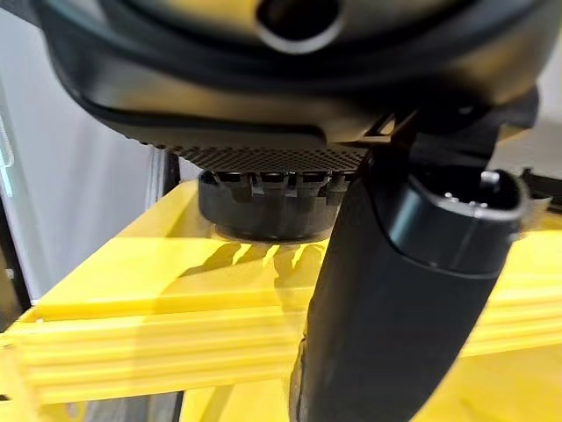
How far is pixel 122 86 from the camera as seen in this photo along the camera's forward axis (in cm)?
4.7

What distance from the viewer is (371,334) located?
6.4cm

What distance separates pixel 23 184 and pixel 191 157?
1.022 metres

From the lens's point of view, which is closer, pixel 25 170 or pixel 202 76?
pixel 202 76

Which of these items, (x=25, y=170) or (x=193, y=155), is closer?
(x=193, y=155)

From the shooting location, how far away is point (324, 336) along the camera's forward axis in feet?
0.240

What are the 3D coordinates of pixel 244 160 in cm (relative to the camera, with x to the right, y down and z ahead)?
(-1.6, -2.1, 8.7)

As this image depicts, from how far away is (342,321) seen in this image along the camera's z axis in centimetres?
6.6

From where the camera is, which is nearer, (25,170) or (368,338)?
(368,338)

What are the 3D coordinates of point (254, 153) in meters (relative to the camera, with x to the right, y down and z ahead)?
(-0.012, -0.021, 0.079)

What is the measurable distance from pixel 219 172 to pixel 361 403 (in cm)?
9.2

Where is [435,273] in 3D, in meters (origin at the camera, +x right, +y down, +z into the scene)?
(0.029, 0.010, 0.055)

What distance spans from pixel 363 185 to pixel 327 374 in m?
0.052

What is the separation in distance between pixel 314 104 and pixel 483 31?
0.027m

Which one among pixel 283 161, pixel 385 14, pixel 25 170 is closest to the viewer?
pixel 385 14

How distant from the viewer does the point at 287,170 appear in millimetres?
97

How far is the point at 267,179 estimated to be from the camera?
0.114 metres

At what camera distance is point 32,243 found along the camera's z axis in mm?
833

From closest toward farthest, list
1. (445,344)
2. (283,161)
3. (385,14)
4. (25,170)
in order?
(385,14) → (445,344) → (283,161) → (25,170)

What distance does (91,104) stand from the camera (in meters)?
0.052

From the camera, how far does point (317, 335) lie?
0.077m

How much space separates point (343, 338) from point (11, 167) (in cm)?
108.5
